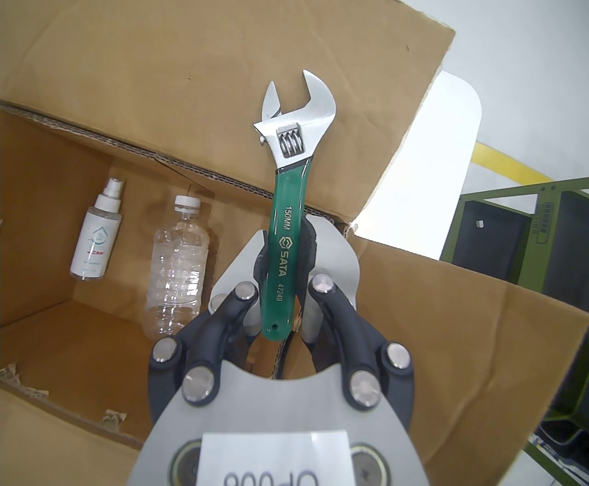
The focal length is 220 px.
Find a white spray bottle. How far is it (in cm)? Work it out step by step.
Pixel: (103, 218)
Edges: (84, 279), (115, 178)
Size in pixels = sqrt((115 - 84)**2 + (279 - 178)**2) = 106 px
Real size ~ 13.7 cm
Depth = focal length * real size / size in pixels = 220 * 13.7 / 106 = 28.4 cm
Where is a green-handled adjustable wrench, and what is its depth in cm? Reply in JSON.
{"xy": [293, 135], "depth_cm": 11.7}
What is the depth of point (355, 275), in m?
0.090
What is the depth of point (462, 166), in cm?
32.3
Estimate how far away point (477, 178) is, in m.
0.960
